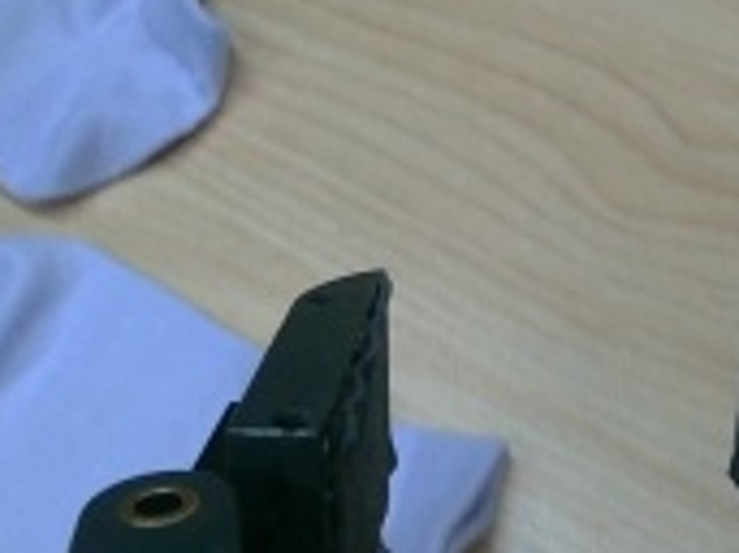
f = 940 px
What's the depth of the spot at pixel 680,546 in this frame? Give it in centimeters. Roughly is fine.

16 centimeters

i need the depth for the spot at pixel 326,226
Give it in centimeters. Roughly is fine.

22 centimeters

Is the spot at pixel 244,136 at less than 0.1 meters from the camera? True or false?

false

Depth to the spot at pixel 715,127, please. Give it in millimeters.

208 millimeters

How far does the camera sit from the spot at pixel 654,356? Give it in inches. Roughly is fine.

7 inches

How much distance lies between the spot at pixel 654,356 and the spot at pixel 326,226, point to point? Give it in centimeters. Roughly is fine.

8 centimeters

